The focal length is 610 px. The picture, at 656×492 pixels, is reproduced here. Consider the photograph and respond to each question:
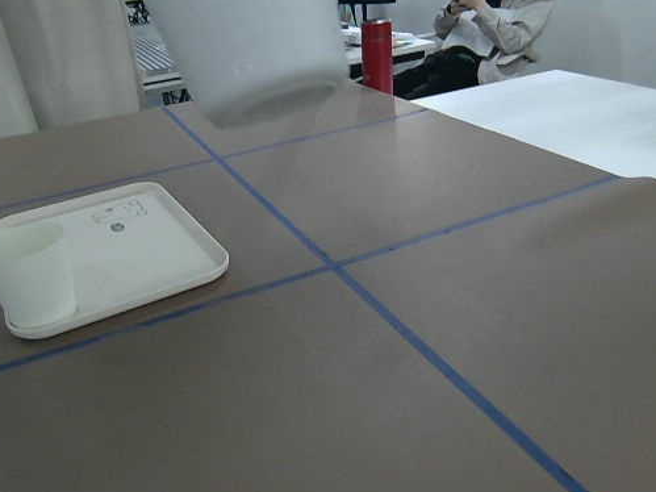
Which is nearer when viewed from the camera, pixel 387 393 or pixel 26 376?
pixel 387 393

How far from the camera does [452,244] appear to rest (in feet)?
2.123

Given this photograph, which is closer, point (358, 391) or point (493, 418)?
point (493, 418)

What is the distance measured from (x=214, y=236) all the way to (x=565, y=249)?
0.379 metres

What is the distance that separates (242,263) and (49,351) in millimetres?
208

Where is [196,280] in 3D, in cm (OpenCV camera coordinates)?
(-13.1, 3.5, 60.0)

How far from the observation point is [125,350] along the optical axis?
520mm

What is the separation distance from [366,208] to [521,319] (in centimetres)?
27.1

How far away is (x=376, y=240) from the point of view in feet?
2.193

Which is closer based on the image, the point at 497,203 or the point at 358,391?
the point at 358,391

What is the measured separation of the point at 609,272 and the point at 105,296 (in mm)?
482

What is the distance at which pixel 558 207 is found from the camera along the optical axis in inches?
27.87

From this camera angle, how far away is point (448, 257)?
0.625 metres

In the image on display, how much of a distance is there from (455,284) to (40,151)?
0.818m

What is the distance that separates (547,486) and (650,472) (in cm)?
6.3

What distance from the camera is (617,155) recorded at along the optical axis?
110.5cm

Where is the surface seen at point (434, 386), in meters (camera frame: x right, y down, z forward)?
(0.078, 0.104, 0.456)

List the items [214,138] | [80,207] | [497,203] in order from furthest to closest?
[214,138] → [80,207] → [497,203]

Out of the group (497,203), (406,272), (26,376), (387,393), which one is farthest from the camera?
(497,203)

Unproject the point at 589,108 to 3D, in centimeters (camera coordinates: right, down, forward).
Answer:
(57.2, -30.2, 135.9)

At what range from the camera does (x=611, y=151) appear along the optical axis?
1.120 meters

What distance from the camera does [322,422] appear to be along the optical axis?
43.0 centimetres

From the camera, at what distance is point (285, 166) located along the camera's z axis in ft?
2.941
